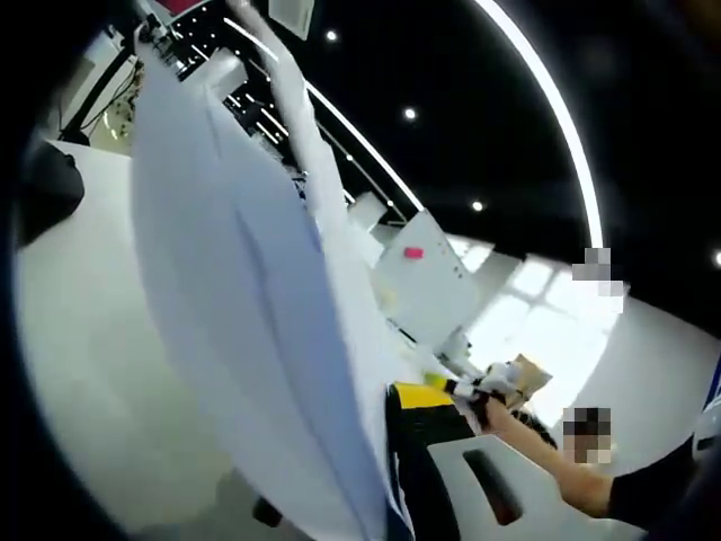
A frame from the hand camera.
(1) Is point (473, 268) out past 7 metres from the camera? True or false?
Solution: False
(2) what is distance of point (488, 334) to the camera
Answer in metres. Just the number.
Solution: 2.71
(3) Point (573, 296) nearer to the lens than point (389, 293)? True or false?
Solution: False
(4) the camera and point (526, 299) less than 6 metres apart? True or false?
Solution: True
